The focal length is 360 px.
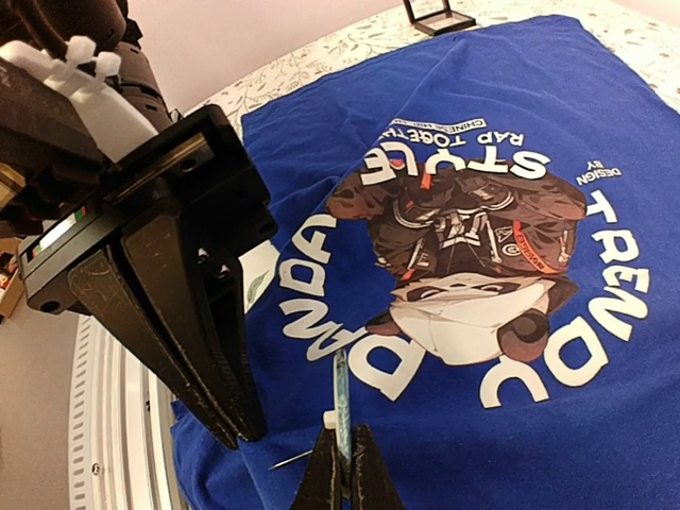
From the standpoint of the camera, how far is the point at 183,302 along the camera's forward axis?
99 mm

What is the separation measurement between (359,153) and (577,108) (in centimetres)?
20.0

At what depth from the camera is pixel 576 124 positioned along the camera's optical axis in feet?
0.795

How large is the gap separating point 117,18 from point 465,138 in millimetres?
256

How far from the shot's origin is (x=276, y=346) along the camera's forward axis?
0.206 m

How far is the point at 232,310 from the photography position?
0.138 meters

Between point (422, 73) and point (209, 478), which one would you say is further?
point (422, 73)

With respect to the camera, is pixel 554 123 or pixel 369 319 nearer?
pixel 369 319

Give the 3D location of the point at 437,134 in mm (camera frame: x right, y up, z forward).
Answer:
(81, 100, 289)

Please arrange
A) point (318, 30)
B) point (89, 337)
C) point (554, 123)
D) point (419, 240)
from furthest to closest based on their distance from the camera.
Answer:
point (318, 30), point (89, 337), point (554, 123), point (419, 240)

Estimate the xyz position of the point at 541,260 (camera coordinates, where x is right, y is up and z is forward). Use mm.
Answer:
(117, -5, 191)

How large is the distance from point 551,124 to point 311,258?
22.2cm

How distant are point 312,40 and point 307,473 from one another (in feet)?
2.305

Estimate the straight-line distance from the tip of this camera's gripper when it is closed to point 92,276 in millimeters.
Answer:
92

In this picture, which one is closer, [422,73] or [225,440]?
[225,440]

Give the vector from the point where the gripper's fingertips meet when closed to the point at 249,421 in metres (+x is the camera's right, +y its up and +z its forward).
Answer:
(-0.031, -0.001, 0.010)

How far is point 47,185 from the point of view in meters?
0.061

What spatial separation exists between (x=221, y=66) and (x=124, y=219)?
0.610 m

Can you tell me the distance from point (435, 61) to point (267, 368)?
36.6 centimetres

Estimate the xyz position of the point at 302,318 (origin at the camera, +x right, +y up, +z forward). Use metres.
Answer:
(-0.024, -0.040, 0.217)

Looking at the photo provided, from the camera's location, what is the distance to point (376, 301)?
0.211 metres

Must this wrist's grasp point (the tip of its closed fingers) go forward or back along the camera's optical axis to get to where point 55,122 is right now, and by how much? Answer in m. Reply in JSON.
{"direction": "back", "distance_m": 0.040}

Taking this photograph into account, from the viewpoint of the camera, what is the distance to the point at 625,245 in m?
0.173

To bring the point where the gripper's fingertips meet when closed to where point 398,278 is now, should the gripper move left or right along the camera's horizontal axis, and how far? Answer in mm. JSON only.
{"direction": "right", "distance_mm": 33}

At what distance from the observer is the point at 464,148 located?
26.8 centimetres

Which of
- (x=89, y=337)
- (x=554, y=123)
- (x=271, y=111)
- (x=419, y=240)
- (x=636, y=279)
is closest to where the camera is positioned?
(x=636, y=279)

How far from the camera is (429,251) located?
0.223 metres
